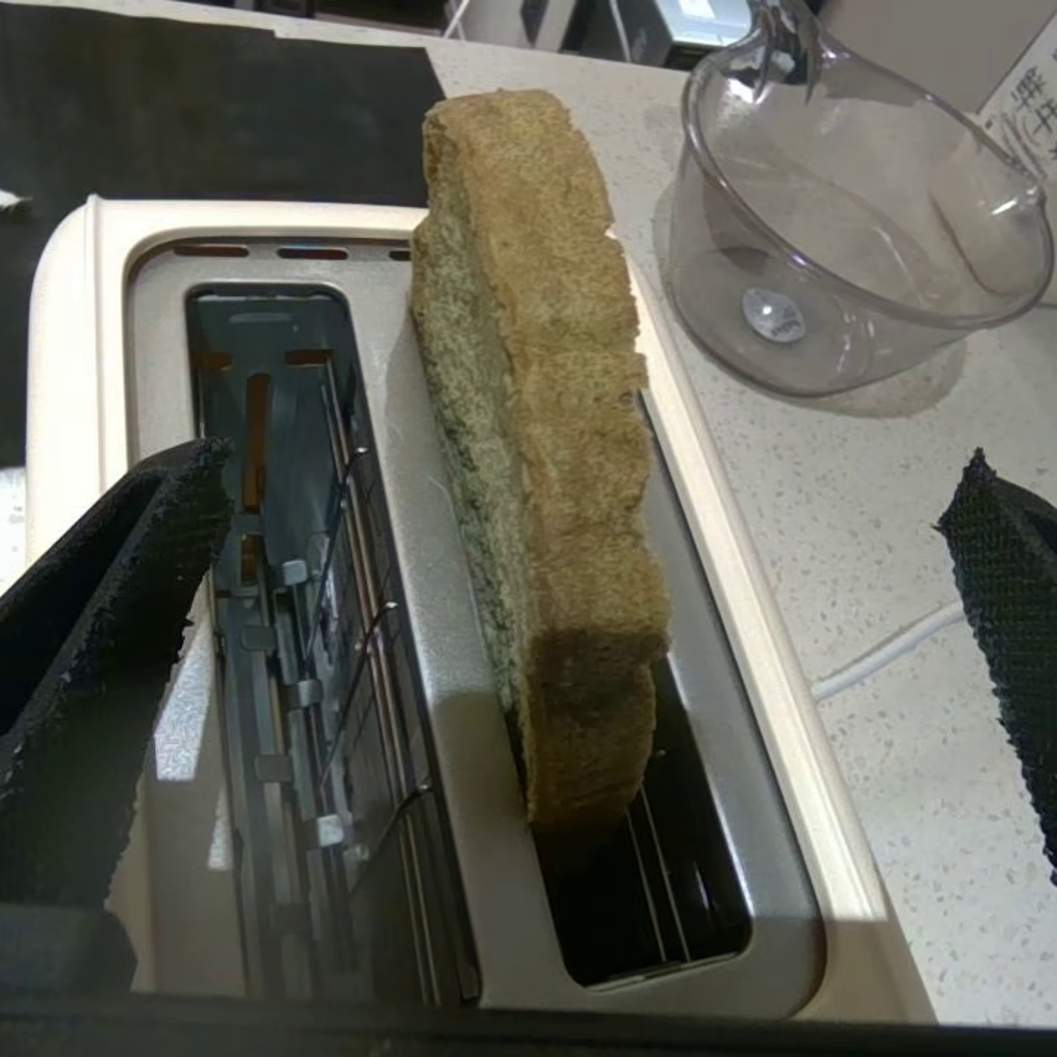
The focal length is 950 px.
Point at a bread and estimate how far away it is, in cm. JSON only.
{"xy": [523, 303], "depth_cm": 9.7}
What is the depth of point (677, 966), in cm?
13.2
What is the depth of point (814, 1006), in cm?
13.0
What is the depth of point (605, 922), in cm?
13.5
